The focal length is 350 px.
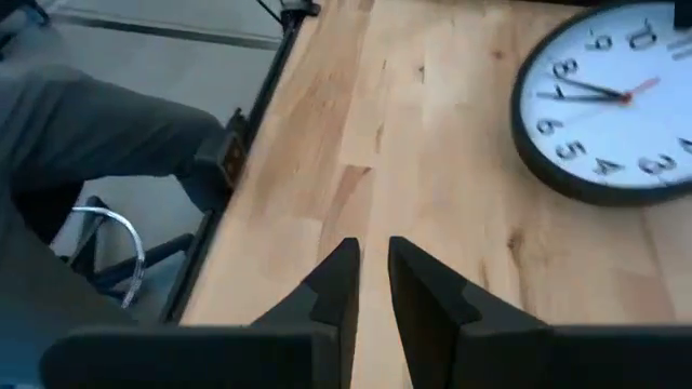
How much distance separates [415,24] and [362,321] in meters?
0.421

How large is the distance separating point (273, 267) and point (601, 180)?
1.006 feet

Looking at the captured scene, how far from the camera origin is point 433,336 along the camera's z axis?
6.9cm

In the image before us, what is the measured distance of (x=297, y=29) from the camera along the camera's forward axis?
1.628 feet

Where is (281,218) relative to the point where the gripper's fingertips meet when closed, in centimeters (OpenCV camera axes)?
(-7.0, 0.2, 20.9)

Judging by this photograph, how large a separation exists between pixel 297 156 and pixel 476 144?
190 mm

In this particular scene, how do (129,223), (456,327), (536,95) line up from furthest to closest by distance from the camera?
(129,223), (536,95), (456,327)

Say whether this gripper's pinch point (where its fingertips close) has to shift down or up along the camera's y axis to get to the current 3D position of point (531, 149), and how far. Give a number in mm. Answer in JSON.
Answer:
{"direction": "up", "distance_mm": 64}

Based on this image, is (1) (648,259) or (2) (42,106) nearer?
(1) (648,259)

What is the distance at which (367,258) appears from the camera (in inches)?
11.68

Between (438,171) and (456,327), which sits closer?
(456,327)

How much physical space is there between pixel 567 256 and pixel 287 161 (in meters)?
0.272

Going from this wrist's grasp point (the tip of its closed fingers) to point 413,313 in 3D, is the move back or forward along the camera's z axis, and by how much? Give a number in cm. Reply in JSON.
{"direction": "back", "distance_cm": 2.8}

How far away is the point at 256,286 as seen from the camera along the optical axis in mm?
282

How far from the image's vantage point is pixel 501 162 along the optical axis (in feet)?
1.179

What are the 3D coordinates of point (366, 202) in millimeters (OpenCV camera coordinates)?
(18, 7, 329)

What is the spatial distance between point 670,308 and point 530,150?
0.169 m

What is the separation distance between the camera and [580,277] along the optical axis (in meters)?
0.292

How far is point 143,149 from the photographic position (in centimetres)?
69.4

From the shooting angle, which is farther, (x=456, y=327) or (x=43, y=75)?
(x=43, y=75)

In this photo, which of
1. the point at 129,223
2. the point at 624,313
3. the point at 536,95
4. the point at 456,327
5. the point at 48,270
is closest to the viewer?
the point at 456,327

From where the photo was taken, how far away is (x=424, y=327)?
0.074 metres

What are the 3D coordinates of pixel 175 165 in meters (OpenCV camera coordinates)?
(-0.370, -0.065, 0.754)

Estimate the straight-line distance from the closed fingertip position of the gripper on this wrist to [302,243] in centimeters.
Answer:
20.3

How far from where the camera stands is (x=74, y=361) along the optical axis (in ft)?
0.111

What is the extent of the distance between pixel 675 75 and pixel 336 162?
0.355m

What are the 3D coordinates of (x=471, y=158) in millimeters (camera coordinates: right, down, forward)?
(130, -39, 363)
